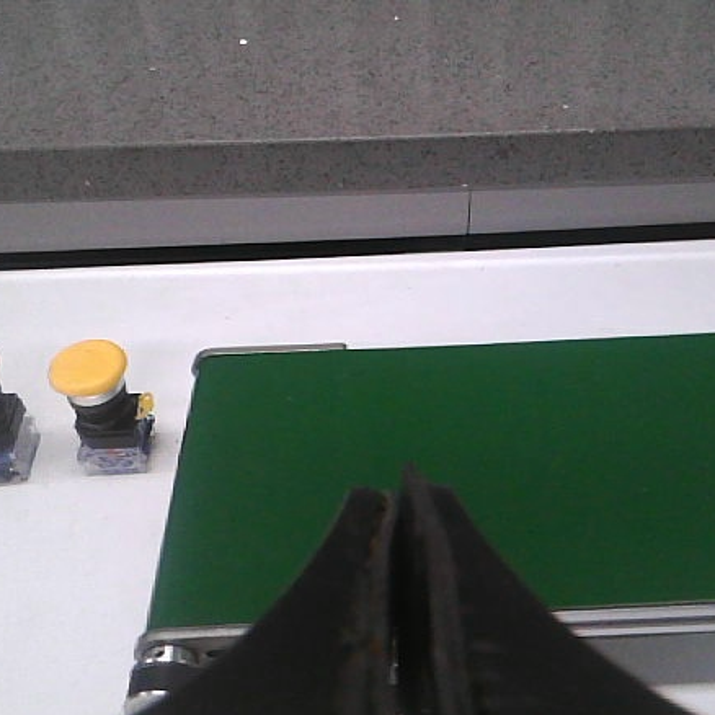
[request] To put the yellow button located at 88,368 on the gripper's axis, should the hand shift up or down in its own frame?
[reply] Down.
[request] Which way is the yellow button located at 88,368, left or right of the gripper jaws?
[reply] Left.
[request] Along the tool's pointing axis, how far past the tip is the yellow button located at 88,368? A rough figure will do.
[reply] 28 centimetres.
